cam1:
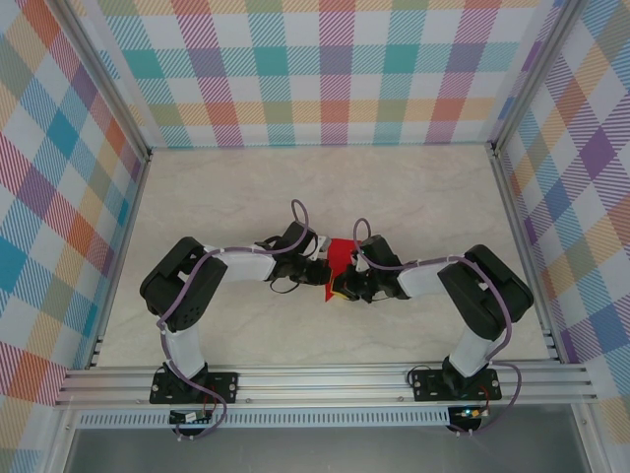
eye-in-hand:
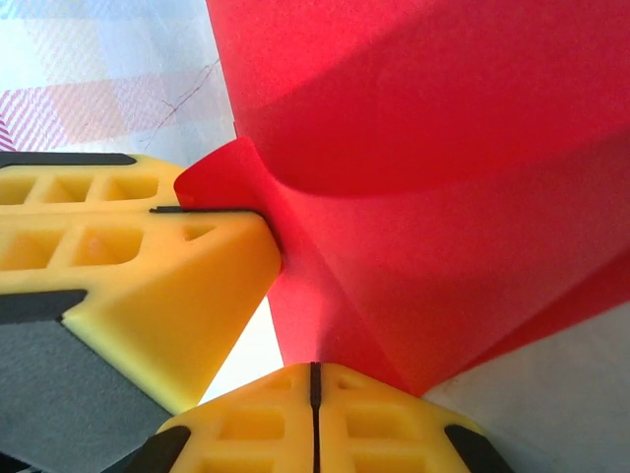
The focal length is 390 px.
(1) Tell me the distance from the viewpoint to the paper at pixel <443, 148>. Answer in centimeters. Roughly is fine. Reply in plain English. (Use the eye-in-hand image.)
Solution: The distance between the camera and the paper at pixel <443, 148> comes out to 5 centimetres.
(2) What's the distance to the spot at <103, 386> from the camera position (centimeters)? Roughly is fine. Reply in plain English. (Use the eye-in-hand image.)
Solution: From where the picture was taken, the spot at <103, 386> is about 6 centimetres away.
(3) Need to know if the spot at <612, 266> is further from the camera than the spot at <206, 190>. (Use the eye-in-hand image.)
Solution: no
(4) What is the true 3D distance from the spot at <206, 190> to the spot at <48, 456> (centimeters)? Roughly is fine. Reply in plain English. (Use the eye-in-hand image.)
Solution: As the crow flies, the spot at <206, 190> to the spot at <48, 456> is 6 centimetres.
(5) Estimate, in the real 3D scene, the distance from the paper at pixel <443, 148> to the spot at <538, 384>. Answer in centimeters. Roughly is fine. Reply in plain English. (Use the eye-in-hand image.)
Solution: distance from the paper at pixel <443, 148> to the spot at <538, 384> is roughly 3 centimetres
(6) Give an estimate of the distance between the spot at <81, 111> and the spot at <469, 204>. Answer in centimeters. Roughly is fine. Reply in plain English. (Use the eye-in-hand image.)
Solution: From the spot at <81, 111> to the spot at <469, 204> it is 19 centimetres.
